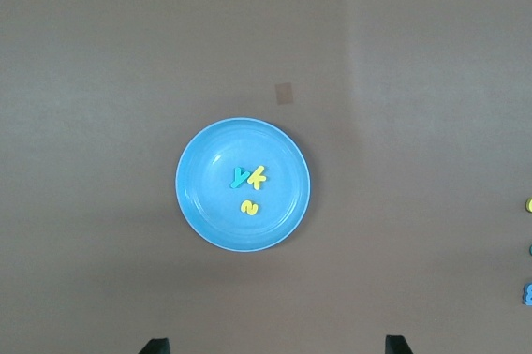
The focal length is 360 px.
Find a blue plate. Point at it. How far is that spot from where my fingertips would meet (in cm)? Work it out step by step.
Where the fingertips would meet: pixel (279, 343), depth ~ 16.4 cm
Blue plate: pixel (244, 143), depth ~ 53.9 cm
Ahead = object depth - fingertip depth = 53.9 - 16.4 = 37.5 cm
Right of the fingertips ~ -7.5 cm
Down from the fingertips ~ -15.5 cm
Total distance = sqrt(ahead**2 + right**2 + down**2) = sqrt(37.5**2 + (-7.5)**2 + (-15.5)**2) = 41.3 cm
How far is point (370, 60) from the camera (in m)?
0.524
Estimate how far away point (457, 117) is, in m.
0.536
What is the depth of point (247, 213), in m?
0.554
